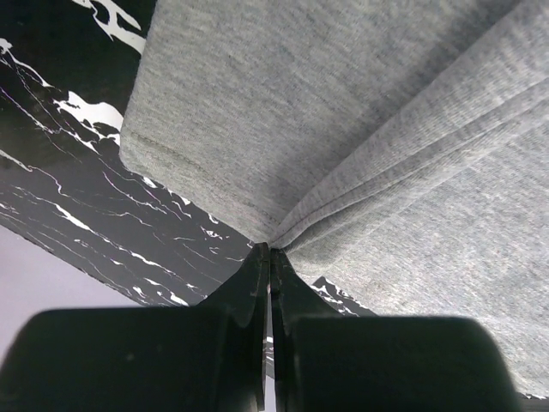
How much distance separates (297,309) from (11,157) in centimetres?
22.1

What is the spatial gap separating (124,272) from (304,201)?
219mm

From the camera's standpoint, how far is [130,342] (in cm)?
3.2

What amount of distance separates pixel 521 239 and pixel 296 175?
3.30 inches

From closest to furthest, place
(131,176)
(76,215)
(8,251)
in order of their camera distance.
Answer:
(131,176) < (76,215) < (8,251)

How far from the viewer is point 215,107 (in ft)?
0.394

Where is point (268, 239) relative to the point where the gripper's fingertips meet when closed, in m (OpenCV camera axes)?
(-0.002, -0.004, 0.018)

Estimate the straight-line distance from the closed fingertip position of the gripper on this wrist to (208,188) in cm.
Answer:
4.2

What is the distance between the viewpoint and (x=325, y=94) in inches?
4.04

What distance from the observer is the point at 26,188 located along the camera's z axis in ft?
0.765

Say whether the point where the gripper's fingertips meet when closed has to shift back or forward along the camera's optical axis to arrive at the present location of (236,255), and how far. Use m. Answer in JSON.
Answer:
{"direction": "forward", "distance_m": 0.050}

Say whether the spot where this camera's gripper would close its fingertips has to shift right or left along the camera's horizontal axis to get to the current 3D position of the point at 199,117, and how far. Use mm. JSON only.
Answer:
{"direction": "left", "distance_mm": 27}

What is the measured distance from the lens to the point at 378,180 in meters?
0.114

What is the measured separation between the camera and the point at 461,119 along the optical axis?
0.092 metres

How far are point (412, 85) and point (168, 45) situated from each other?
0.077 meters

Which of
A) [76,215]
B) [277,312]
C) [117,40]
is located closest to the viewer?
[277,312]

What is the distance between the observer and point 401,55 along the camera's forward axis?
0.287 feet

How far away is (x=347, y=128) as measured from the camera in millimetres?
109

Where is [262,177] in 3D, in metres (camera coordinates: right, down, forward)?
(-0.006, -0.013, 0.139)

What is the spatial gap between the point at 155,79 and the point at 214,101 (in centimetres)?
2.4

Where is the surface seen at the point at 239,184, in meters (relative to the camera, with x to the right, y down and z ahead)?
(-0.016, -0.011, 0.146)

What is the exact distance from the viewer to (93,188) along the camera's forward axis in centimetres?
20.0

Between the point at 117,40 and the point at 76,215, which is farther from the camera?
the point at 76,215

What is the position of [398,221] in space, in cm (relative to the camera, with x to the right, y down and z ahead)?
(4.8, 0.5, 13.0)

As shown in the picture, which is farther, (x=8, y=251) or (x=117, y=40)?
(x=8, y=251)

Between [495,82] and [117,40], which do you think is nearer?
[495,82]

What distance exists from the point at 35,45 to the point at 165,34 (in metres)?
0.065
